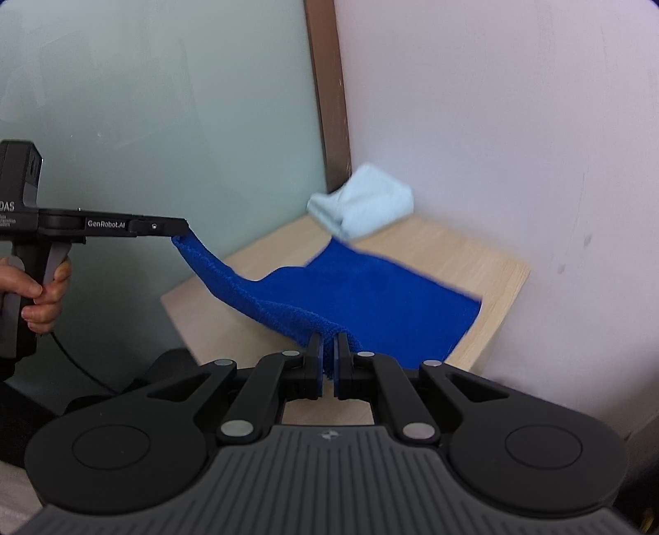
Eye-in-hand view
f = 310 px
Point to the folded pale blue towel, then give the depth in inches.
<363, 202>, 19.6 inches

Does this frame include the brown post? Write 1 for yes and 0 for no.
1

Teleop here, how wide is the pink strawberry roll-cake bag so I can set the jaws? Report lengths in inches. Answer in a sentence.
I don't see the pink strawberry roll-cake bag anywhere in the frame.

